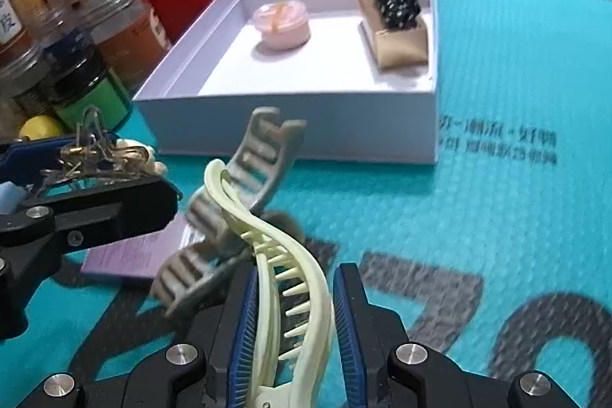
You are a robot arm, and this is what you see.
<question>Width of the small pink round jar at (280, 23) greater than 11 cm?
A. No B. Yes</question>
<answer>A</answer>
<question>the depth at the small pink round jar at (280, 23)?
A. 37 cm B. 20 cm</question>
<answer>A</answer>
